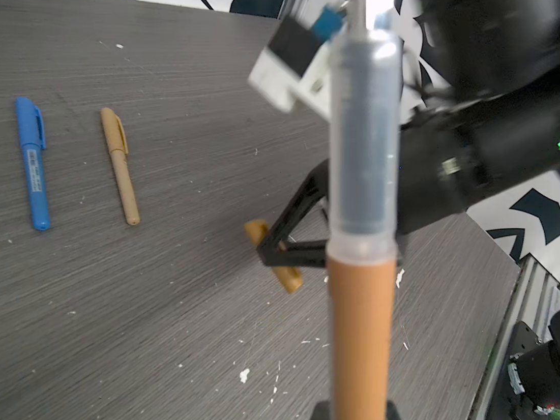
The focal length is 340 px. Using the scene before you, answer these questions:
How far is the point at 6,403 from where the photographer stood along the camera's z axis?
9.42 inches

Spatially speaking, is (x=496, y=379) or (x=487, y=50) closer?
(x=487, y=50)

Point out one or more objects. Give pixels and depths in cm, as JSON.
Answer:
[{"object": "orange-brown pen", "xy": [361, 333], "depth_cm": 5.5}]

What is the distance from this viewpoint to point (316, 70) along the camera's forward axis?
20.0cm

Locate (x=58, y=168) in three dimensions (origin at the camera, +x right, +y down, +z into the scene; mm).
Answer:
(-190, -33, 356)

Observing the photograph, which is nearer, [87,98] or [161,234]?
[161,234]

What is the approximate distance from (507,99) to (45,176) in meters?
0.360

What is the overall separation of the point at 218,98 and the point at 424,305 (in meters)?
0.391

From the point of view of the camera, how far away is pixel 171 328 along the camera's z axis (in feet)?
0.972

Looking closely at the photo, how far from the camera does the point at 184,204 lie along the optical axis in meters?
0.379

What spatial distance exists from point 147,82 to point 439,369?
0.485 metres

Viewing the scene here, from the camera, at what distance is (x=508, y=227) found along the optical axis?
0.615 metres

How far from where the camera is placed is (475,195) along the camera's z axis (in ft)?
0.566

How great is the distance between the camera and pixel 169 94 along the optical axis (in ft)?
1.580

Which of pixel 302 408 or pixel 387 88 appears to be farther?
pixel 302 408

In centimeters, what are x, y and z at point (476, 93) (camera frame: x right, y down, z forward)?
(9.3, -5.2, 14.7)

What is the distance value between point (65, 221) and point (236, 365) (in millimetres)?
180

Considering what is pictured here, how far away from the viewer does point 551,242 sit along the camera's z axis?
22.27 inches
